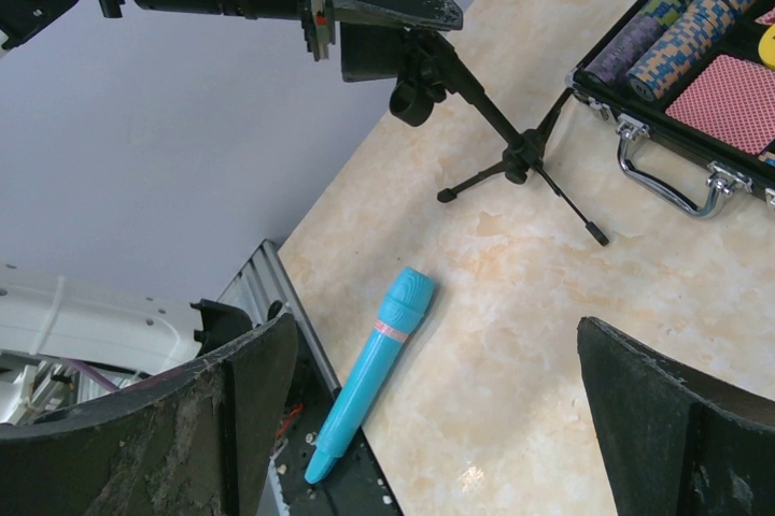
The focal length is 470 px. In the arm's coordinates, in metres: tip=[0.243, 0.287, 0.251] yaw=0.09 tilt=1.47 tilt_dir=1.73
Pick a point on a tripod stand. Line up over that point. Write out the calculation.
Tripod stand: pixel (434, 74)
Going straight down, the gripper lands at: (648, 450)
Error right in the image ~ -0.050 m
Error up in the image ~ 0.239 m
Image right, in the arm's axes = (cos(yaw), sin(yaw)) = (cos(0.09), sin(0.09)) = (0.996, 0.090)
Image up, in the arm's axes = (-sin(yaw), cos(yaw)) = (-0.090, 0.996)
Move = error right * image right + error up * image up = -0.050 * (0.996, 0.090) + 0.239 * (-0.090, 0.996) = (-0.071, 0.234) m
New position = tip + move = (0.243, 0.287) + (-0.071, 0.234) = (0.172, 0.521) m
Length of the move = sqrt((-0.071)**2 + 0.234**2) = 0.245 m
Lined up already (within 0.02 m)? 0.245 >= 0.02, so no
